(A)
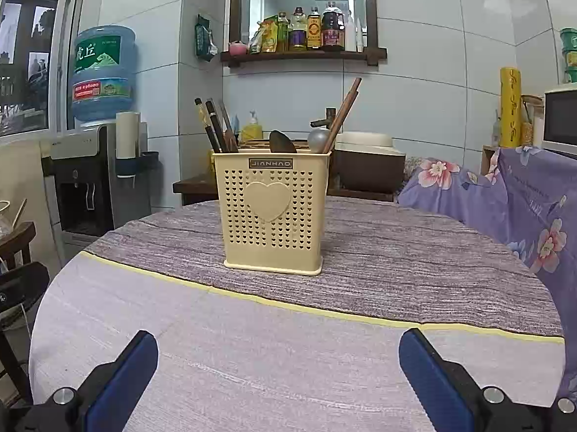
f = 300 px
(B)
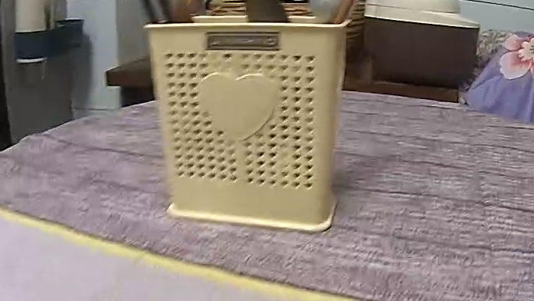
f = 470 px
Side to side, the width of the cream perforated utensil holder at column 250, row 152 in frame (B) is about 13.3 centimetres.
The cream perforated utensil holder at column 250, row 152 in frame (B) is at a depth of 34.2 centimetres.
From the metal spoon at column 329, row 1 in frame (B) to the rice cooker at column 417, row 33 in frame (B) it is 54.6 centimetres.
